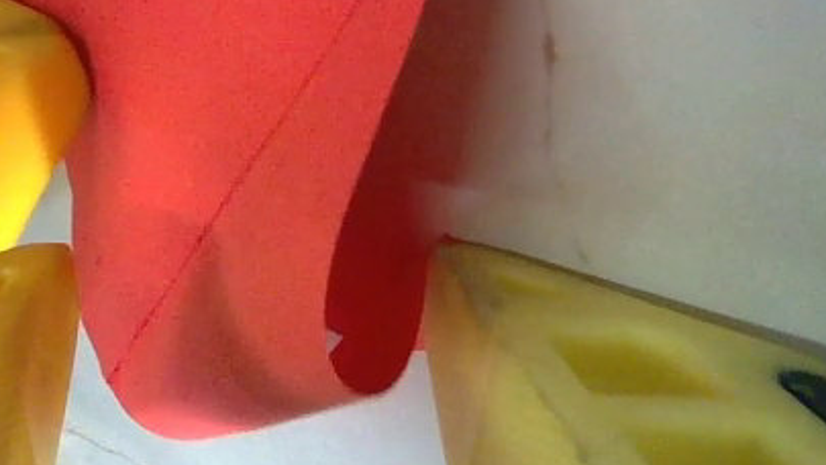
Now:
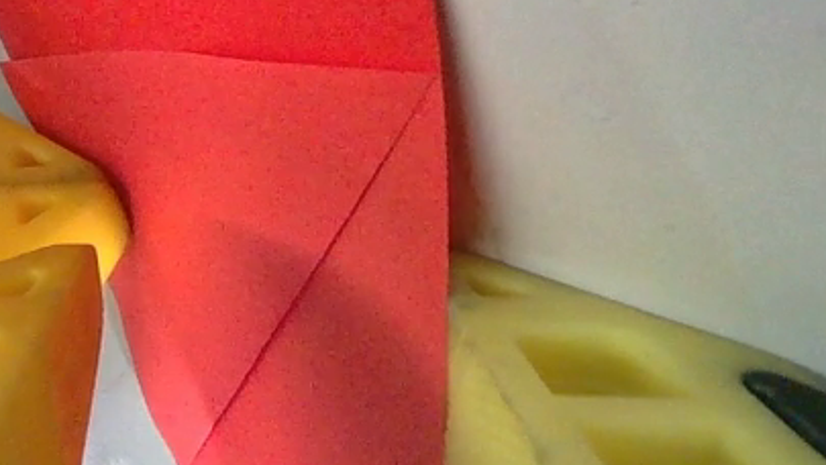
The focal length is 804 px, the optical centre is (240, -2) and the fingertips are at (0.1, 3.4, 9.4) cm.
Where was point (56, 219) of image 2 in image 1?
[7, 72]
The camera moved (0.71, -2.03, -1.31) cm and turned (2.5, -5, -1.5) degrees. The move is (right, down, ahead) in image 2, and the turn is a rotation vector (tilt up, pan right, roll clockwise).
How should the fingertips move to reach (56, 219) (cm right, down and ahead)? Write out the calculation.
In image 1: (7, 72)
Lens distortion: small
With the camera's turn undone = (7, 72) rotated by (-2.5, 5, 1.5) degrees = (78, 100)
Disparity in y = 100 − 219 = -119 px
Pixels from centre = 100 − (-2) = 102 px
Depth = (focal length × move down − pixels from centre × move ahead) / disparity = (804 × (-2.03) − 102 × (-1.31)) / (-119) = (-1632.12 − (-133.62)) / (-119) = -1498.5 / (-119) = 12.6 cm
Right of the camera = (x − centre x) × depth / focal length = (56 − 240) × 12.6 / 804 = -2.9 cm
Down from the camera = (y − centre y) × depth / focal length = (219 − (-2)) × 12.6 / 804 = 3.5 cm
Offset = (right, down, depth) − fingertips = (-2.9, 3.5, 12.6) − (0.1, 3.4, 9.4) = (-3.0, 0.1, 3.2) cm
If I closed now, would that point be between the fingertips? no
